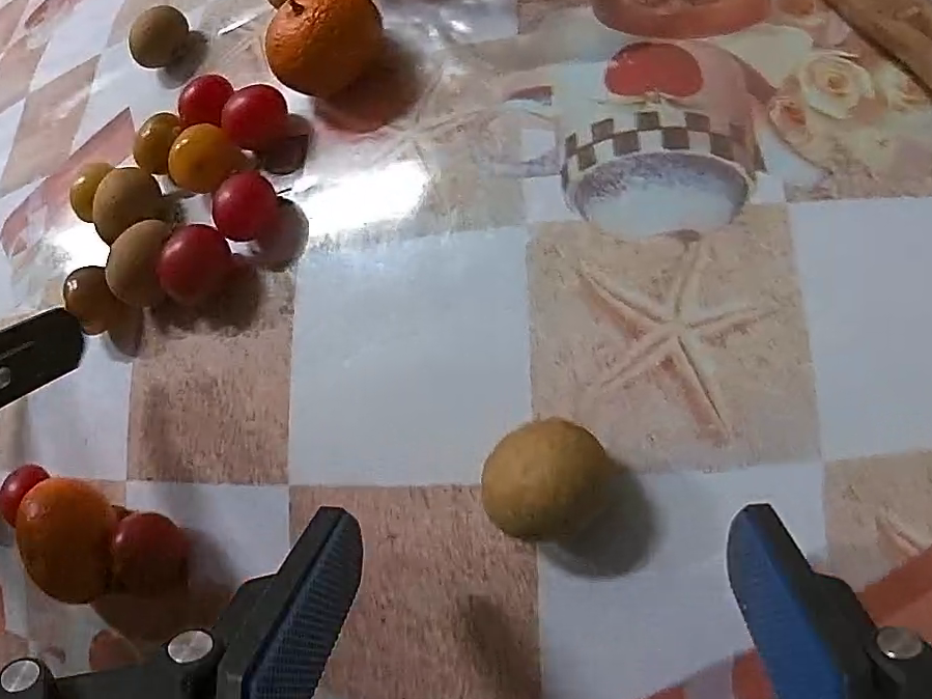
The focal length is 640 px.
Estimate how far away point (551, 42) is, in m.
0.169
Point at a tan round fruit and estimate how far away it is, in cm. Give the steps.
Pixel: (543, 480)
Opposite edges: (493, 524), (599, 440)
Size in pixels = √((599 - 493)² + (524 - 440)²) = 135 px
Real size ≈ 2.7 cm
Distance = focal length × real size / size in pixels = 640 × 2.7 / 135 = 12.8 cm
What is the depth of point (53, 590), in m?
0.134
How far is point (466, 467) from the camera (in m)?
0.147
